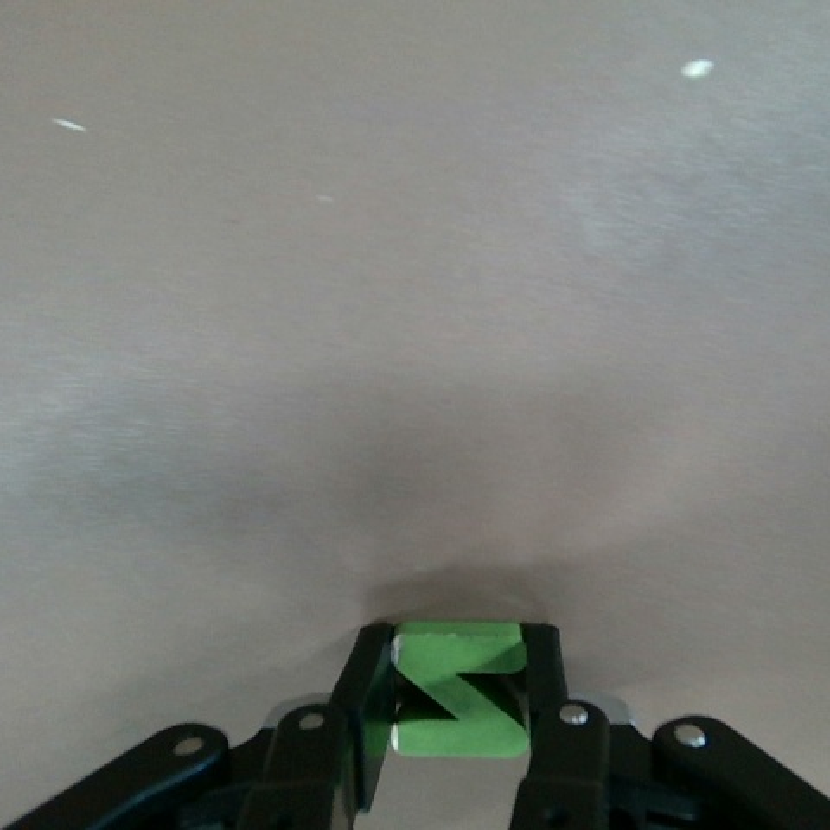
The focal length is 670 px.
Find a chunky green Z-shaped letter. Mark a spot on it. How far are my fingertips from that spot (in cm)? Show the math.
Where the fingertips would meet: pixel (457, 661), depth ≈ 16.4 cm
Chunky green Z-shaped letter: pixel (457, 661), depth ≈ 15.0 cm
Forward = object depth − fingertip depth = 15.0 − 16.4 = -1.4 cm
Right of the fingertips ≈ 0.1 cm
Down from the fingertips ≈ -0.5 cm
Distance = √(forward² + right² + down²) = √((-1.4)² + 0.1² + (-0.5)²) = 1.5 cm
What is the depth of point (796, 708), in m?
0.161
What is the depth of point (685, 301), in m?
0.148
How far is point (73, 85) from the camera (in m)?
0.141
